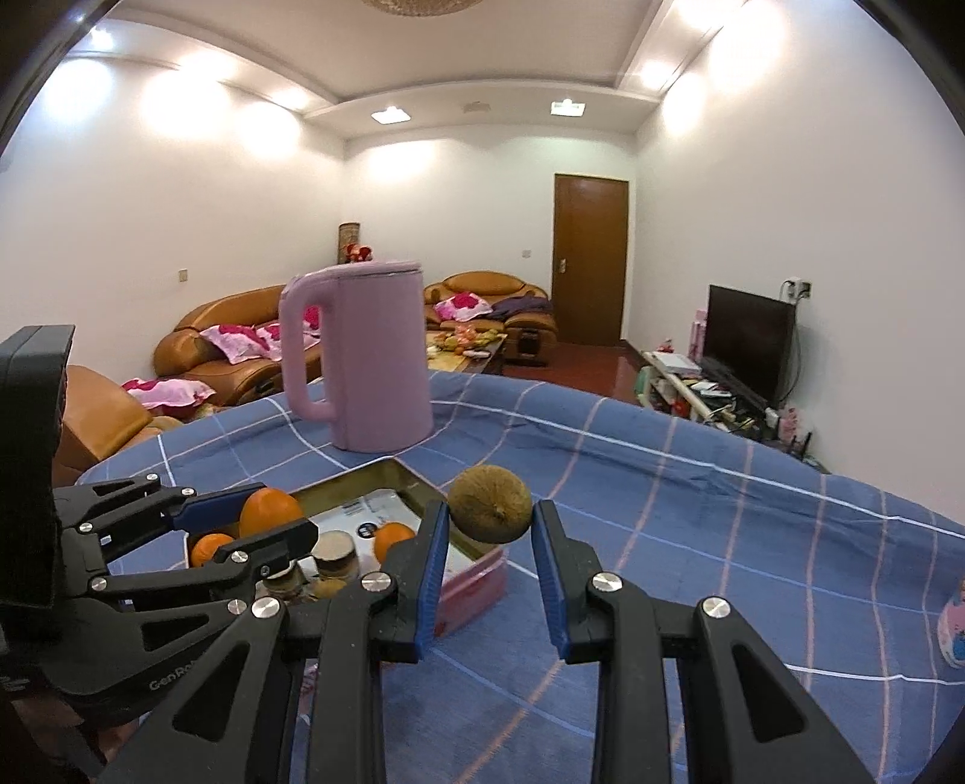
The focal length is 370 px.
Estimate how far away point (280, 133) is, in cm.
244.7
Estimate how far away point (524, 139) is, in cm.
343.6
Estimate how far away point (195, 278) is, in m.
2.02
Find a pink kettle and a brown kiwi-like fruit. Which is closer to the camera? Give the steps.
Pink kettle: at (377, 406), depth ≈ 40.9 cm
Brown kiwi-like fruit: at (490, 505), depth ≈ 11.3 cm
Compare the depths: 11.3 < 40.9
Closer: brown kiwi-like fruit
